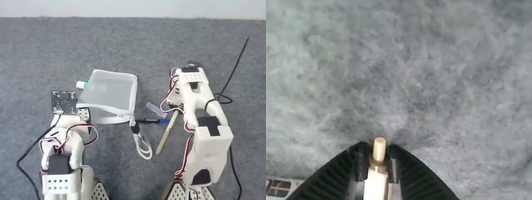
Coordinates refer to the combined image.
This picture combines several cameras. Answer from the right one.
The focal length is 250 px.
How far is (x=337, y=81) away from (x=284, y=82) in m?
0.02

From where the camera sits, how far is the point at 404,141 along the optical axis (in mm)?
117

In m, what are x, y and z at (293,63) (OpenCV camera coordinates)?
(-0.041, -0.014, 0.098)

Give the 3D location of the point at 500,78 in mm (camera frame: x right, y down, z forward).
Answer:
(41, -9, 104)

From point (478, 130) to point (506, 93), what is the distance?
2.1cm

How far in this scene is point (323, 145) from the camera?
0.12 m

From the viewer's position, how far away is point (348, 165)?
0.11 metres

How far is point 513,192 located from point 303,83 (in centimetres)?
12.1

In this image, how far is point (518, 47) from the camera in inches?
3.86

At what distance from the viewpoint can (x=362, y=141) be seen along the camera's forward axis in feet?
0.38

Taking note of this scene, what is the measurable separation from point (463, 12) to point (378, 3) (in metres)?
0.03

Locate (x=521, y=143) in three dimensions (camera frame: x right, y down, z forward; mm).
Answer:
(58, 21, 120)

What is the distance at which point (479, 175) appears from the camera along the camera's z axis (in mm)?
129

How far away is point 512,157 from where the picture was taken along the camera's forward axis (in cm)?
12.3

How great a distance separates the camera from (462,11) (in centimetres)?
9.1

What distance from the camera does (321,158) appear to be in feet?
0.39

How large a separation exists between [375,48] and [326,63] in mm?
20

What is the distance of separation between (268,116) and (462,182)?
0.10 m
